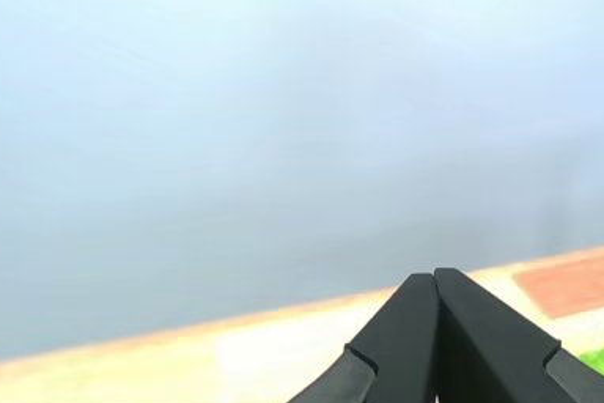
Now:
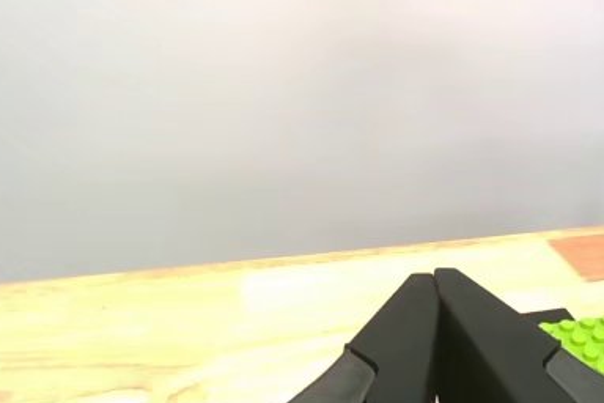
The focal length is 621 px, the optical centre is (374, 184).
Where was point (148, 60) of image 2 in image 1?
[105, 102]
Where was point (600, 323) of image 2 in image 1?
hidden
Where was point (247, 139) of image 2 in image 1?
[212, 172]
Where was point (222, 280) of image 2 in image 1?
[197, 346]
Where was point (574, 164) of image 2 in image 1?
[536, 170]
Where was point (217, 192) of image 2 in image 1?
[186, 227]
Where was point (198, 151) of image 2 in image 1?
[163, 188]
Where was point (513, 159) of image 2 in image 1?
[476, 171]
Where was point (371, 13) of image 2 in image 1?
[327, 39]
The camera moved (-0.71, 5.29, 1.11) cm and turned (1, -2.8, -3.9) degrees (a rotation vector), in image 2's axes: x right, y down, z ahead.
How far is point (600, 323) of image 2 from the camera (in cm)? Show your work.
Same point in image 1: hidden, so can't triangulate
Depth by eye ≈ 42.6 cm
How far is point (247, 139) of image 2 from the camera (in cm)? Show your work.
Same point in image 1: (212, 172)
Lens distortion: small
Without the rotation = (212, 172) rotated by (-1, 2.8, 3.9) degrees = (245, 173)
Disparity in y = 173 - 139 = 34 px
Pixels from centre = 173 - 184 = -11 px
Depth = (focal length * move down - pixels from centre * move ahead) / disparity = (621 * 5.29 - (-11) * 1.11) / 34 = (3285.09 - (-12.21)) / 34 = 3297.3 / 34 = 97.0 cm
